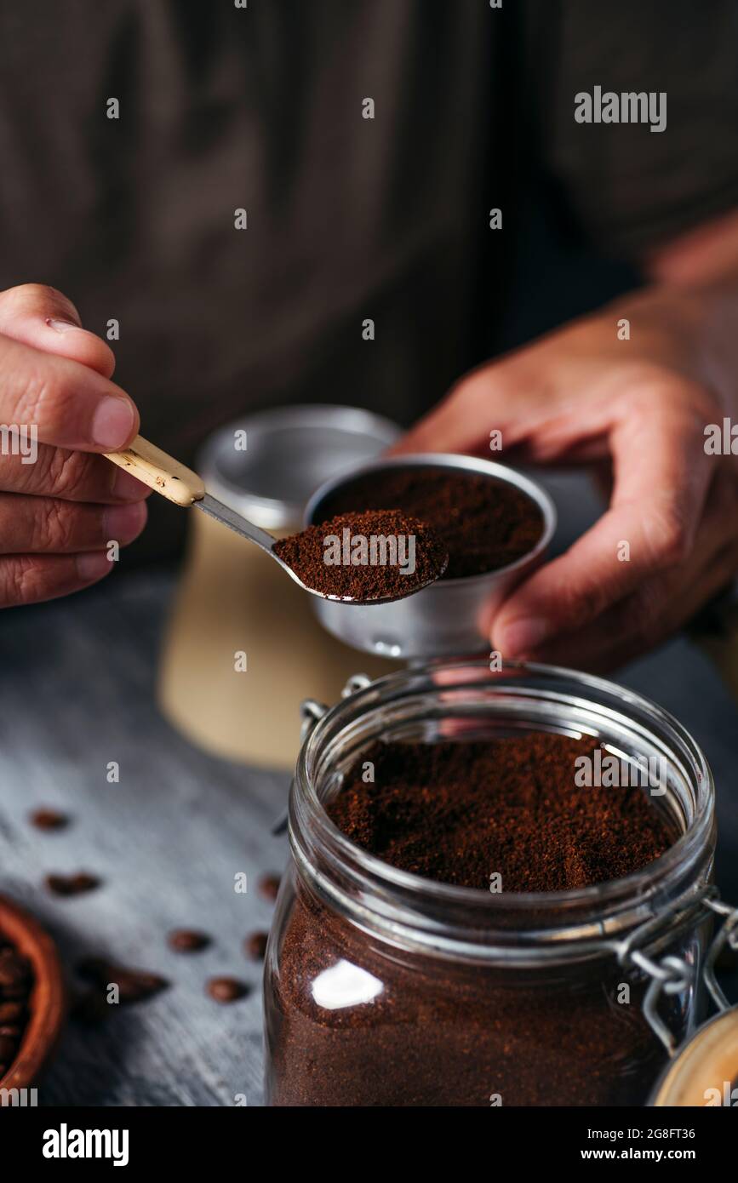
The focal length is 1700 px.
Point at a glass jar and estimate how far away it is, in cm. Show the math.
Location: (482, 952)
Edges: (269, 1091), (701, 754)
Span in the image = √((701 − 269)² + (1091 − 754)²) = 548 px
True span ≈ 12.7 cm
Depth = focal length × true span / span in the image = 1700 × 12.7 / 548 = 39.4 cm
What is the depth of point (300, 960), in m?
0.412
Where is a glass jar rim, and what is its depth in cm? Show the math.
Location: (474, 900)
Edges: (290, 825), (712, 819)
Span in the image = √((712 − 290)² + (825 − 819)²) = 422 px
True span ≈ 9.8 cm
Depth = focal length × true span / span in the image = 1700 × 9.8 / 422 = 39.5 cm
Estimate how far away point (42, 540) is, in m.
0.479
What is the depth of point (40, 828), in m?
0.565
